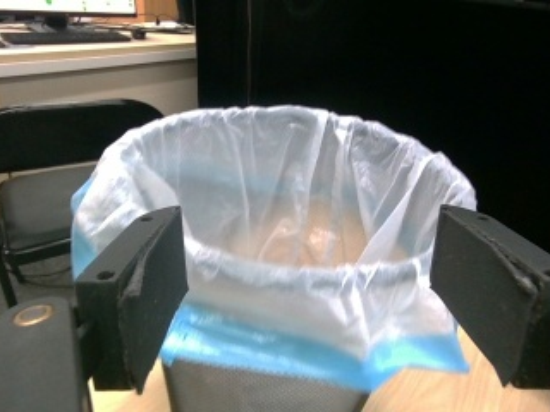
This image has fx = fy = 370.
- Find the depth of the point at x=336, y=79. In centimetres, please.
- 136.8 cm
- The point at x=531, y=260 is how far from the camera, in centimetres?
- 7.3 cm
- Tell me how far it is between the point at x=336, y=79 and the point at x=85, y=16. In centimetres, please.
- 108.8 cm
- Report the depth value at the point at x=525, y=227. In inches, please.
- 43.3 in
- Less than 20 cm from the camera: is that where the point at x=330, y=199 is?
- no
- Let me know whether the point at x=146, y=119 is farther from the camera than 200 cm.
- no
